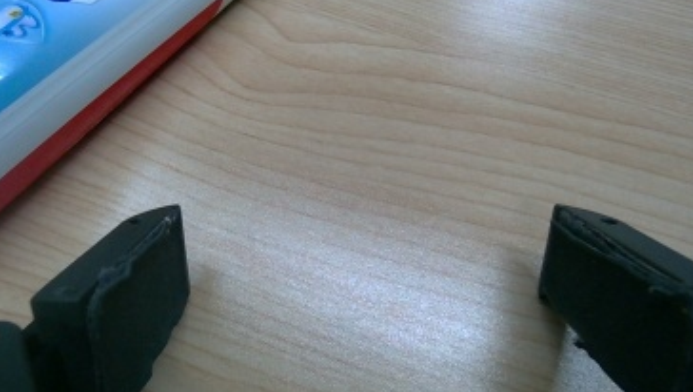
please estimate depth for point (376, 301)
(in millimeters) Around 100 mm
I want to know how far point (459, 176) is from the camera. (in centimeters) Around 11.8 cm
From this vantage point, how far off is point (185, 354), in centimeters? Around 9.3 cm
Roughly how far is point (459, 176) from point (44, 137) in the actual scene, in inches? Around 4.3 in
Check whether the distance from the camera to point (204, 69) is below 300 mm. Yes
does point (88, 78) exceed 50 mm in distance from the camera Yes
